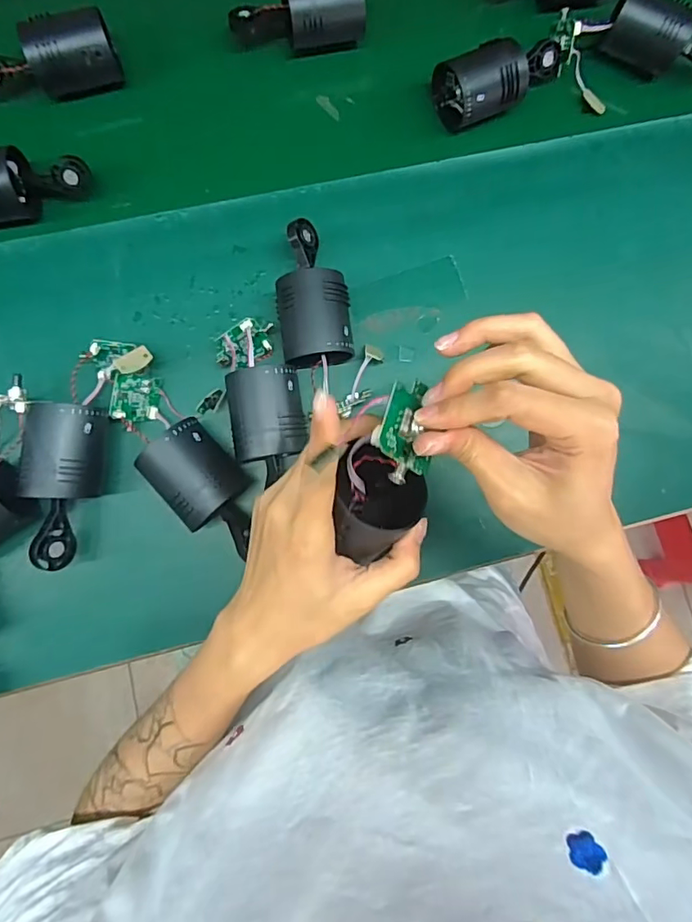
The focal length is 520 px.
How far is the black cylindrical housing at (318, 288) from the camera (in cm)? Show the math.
Endpoints: (302, 218), (318, 364)
Physical size ≈ 11.6 cm
Apparent size = √((318 − 302)² + (364 − 218)²) = 147 px
Depth = focal length × physical size ÷ apparent size = 520 × 11.6 ÷ 147 = 41.0 cm
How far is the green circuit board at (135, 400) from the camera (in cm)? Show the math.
Endpoints: (109, 398), (162, 398)
Physical size ≈ 4.0 cm
Apparent size = 162 − 109 = 53 px
Depth = focal length × physical size ÷ apparent size = 520 × 4.0 ÷ 53 = 39.2 cm
